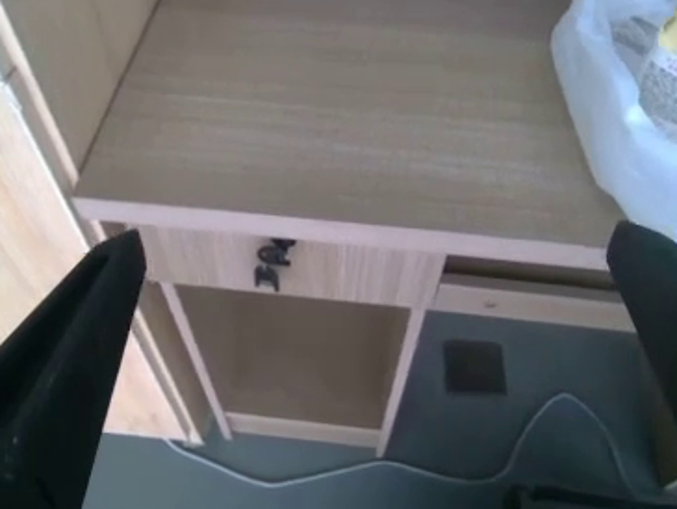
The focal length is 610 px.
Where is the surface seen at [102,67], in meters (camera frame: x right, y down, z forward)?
(-0.198, -0.155, 0.513)

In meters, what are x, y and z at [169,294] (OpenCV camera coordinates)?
(-0.178, 0.043, 0.641)

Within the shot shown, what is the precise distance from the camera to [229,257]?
1.760 feet

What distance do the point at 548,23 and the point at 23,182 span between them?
510 mm

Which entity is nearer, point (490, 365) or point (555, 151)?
point (555, 151)

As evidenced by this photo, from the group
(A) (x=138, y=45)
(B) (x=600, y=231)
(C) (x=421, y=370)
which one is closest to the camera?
(B) (x=600, y=231)

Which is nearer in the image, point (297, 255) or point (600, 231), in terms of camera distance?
point (600, 231)

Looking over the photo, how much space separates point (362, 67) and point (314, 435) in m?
0.636

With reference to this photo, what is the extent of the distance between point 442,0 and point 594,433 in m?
0.784

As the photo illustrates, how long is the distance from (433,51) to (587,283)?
0.257m

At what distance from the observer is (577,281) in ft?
1.849

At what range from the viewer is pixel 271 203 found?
47.5 cm

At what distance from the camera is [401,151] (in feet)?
1.684

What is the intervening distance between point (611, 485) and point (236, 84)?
0.887m

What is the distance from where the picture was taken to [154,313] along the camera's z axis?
0.668m

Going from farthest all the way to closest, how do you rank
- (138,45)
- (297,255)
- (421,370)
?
(421,370) > (138,45) > (297,255)

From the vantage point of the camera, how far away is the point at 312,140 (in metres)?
0.518

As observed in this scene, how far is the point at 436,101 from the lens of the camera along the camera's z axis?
553 millimetres

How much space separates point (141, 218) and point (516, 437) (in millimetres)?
814

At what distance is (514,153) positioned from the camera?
0.519 meters

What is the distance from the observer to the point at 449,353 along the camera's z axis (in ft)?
3.772

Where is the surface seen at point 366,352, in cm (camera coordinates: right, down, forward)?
(4.3, 16.1, 101.3)

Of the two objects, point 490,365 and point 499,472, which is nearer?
point 499,472
